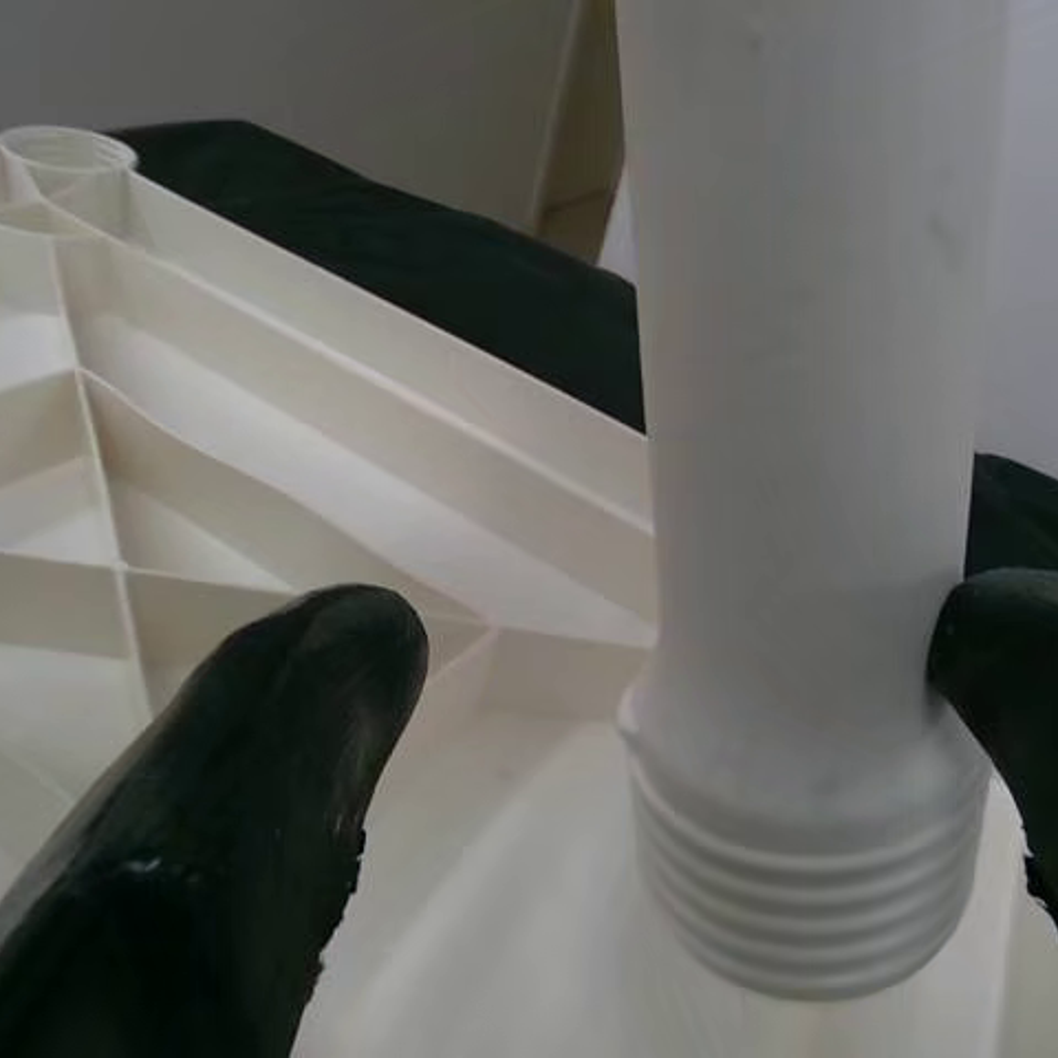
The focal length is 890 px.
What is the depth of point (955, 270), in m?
0.079
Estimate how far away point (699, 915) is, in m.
0.102
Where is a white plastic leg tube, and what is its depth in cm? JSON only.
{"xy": [812, 137], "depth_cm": 7.2}
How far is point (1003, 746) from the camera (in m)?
0.081
